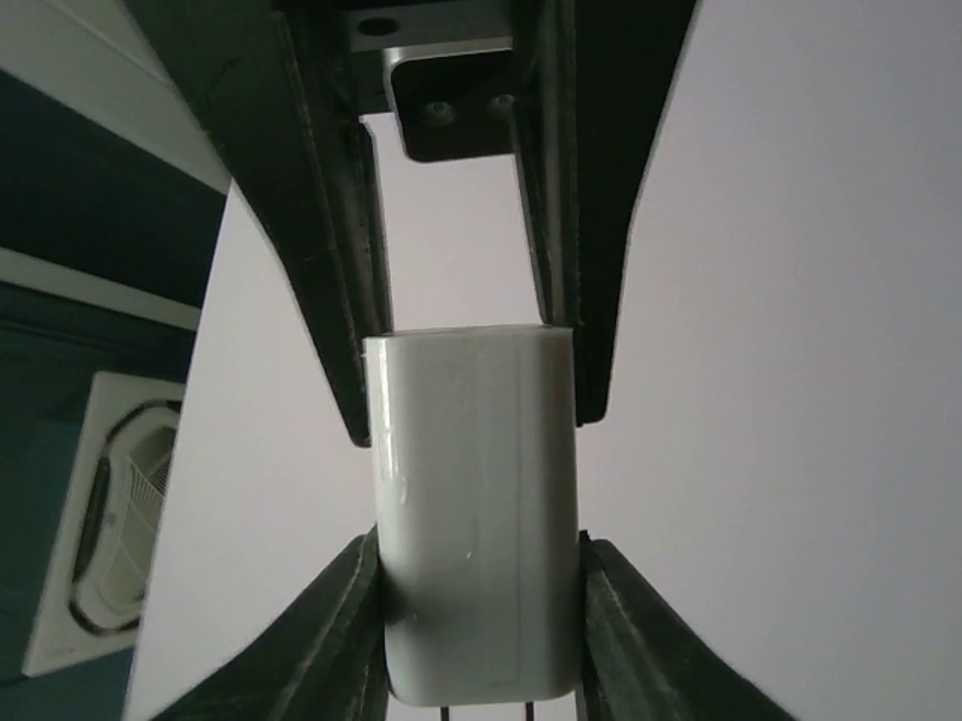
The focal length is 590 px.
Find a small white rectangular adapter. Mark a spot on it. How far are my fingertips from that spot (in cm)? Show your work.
Where the fingertips would meet: pixel (486, 568), depth: about 9.6 cm
Small white rectangular adapter: pixel (472, 404), depth: about 8.0 cm
Forward = object depth - fingertip depth = 8.0 - 9.6 = -1.6 cm
Right of the fingertips: about -0.2 cm
Down from the fingertips: about -2.8 cm
Distance = sqrt(forward^2 + right^2 + down^2) = sqrt((-1.6)^2 + (-0.2)^2 + (-2.8)^2) = 3.2 cm
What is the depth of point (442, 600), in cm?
8.2
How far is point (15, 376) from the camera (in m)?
1.018
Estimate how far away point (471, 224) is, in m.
0.699
